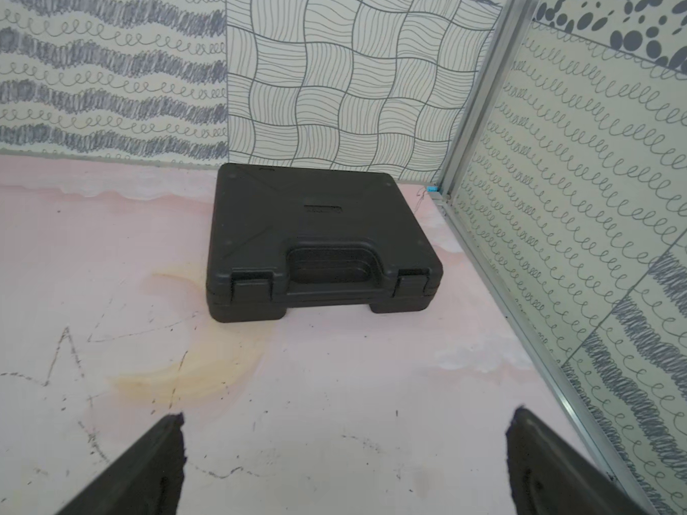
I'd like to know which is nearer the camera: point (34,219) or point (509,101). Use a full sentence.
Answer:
Comparing point (34,219) and point (509,101), the smaller distance from the camera belongs to point (34,219).
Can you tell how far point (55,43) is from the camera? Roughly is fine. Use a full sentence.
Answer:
The camera is separated from point (55,43) by 16 inches.
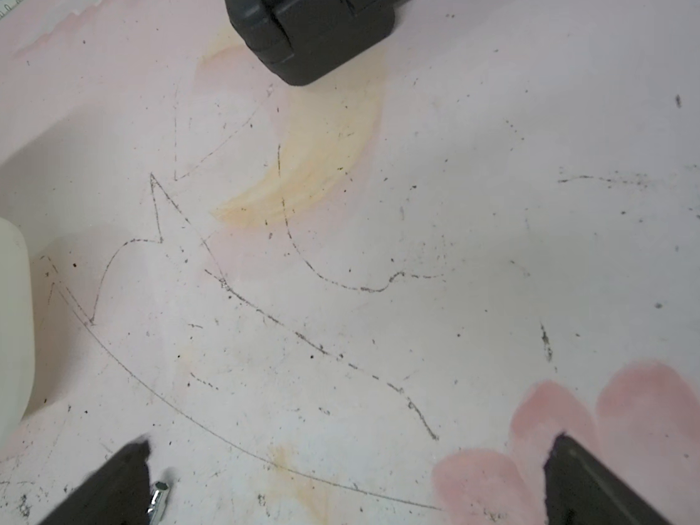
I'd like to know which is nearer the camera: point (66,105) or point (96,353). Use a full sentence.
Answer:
Comparing point (66,105) and point (96,353), the smaller distance from the camera belongs to point (96,353).
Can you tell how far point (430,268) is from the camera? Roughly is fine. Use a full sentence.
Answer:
The camera is separated from point (430,268) by 8 inches.
